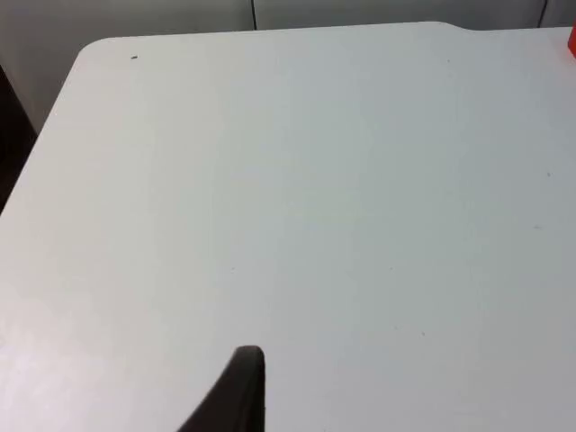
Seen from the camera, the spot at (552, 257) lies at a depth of 48.8 centimeters.
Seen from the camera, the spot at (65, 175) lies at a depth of 60.1 centimeters.
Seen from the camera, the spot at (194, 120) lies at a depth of 65.1 centimeters.
